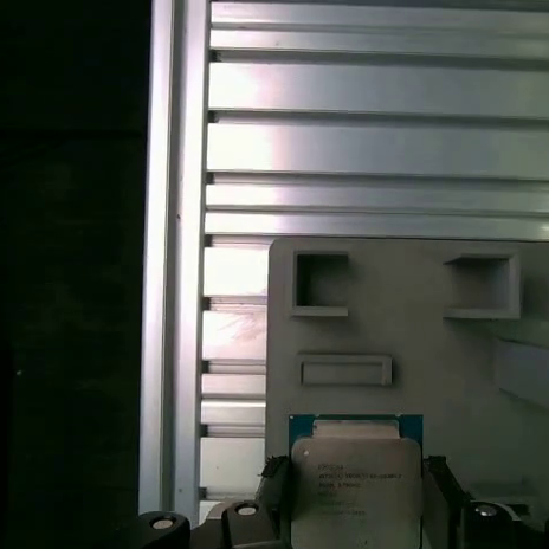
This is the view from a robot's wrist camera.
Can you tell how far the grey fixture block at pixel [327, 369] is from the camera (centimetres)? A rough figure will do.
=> approx. 28 cm
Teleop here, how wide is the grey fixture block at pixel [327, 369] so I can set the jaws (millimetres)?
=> approx. 18 mm
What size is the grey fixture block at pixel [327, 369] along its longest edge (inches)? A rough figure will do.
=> approx. 2 in
